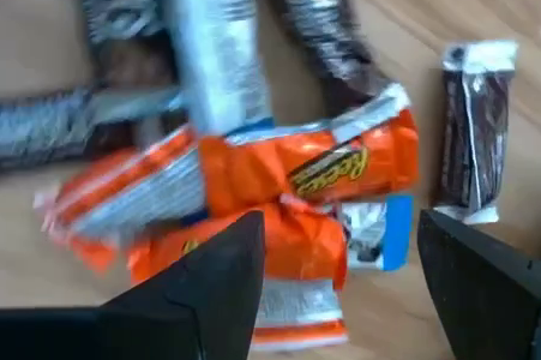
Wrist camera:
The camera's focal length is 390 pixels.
<question>Along the gripper's pointing direction, how far is the fingertip plane from the candy at (280, 184), in cm? Return JSON.</question>
<answer>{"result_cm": 3}</answer>
<question>Is the candy at (280, 184) positioned to the left or right of the gripper in this frame? Return JSON.</question>
<answer>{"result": "left"}</answer>
